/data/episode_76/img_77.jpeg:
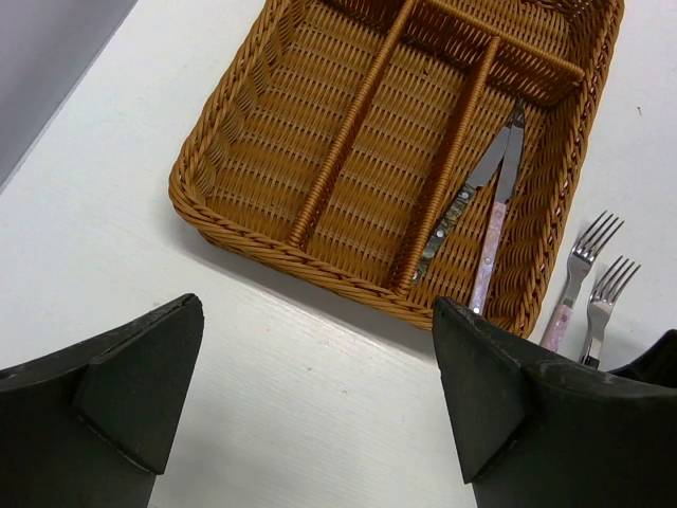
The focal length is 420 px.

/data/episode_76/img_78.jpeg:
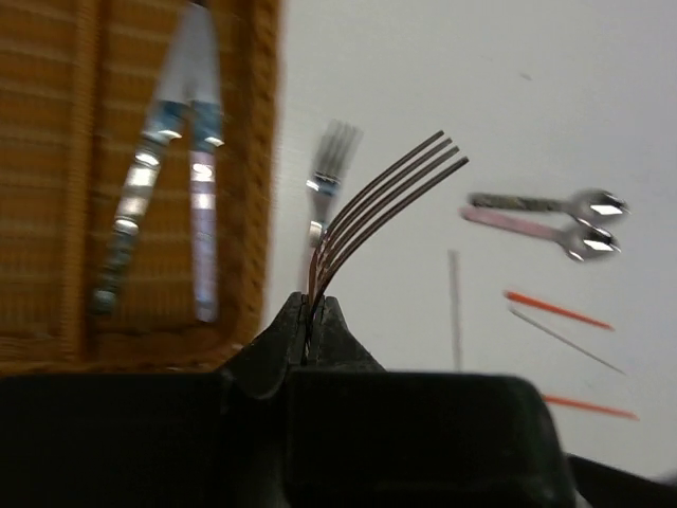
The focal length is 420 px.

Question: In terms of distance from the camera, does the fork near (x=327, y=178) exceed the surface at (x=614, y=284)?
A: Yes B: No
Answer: B: No

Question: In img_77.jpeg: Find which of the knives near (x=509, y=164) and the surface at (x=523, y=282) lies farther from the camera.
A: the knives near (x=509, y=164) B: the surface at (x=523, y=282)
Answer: A: the knives near (x=509, y=164)

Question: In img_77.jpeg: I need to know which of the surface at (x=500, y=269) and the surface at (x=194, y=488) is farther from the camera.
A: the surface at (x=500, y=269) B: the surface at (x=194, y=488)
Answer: A: the surface at (x=500, y=269)

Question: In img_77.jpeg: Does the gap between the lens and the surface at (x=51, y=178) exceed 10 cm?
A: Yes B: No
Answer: A: Yes

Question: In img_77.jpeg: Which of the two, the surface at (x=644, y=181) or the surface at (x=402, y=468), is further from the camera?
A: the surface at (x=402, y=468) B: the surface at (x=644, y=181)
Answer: B: the surface at (x=644, y=181)

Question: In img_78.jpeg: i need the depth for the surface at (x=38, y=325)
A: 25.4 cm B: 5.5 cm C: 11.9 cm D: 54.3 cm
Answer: A: 25.4 cm

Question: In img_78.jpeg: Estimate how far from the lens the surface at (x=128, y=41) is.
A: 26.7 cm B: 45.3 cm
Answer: A: 26.7 cm

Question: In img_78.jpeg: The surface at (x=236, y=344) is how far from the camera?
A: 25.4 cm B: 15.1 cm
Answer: A: 25.4 cm

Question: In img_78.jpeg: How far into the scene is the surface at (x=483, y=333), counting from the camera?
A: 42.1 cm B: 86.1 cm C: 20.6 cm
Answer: A: 42.1 cm

